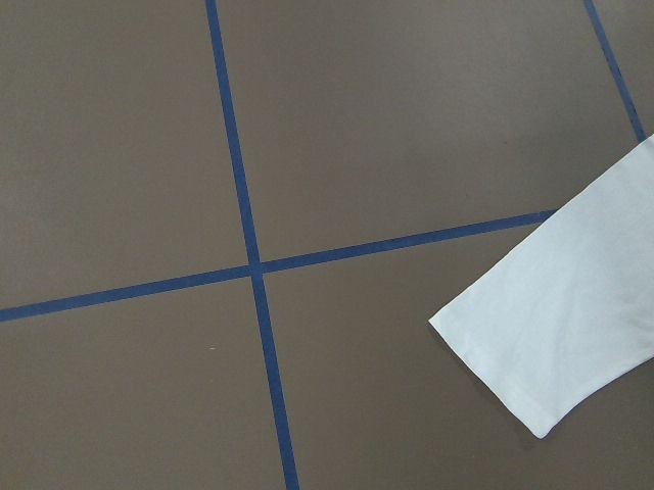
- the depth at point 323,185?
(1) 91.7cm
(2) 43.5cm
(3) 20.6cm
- 2
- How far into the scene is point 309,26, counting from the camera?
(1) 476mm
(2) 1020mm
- 1
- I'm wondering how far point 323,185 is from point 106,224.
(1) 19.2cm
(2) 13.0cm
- 1
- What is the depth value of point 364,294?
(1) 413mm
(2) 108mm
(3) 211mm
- 1
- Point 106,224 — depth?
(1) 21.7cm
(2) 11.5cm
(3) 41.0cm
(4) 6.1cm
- 3
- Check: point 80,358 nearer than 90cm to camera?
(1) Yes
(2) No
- 1
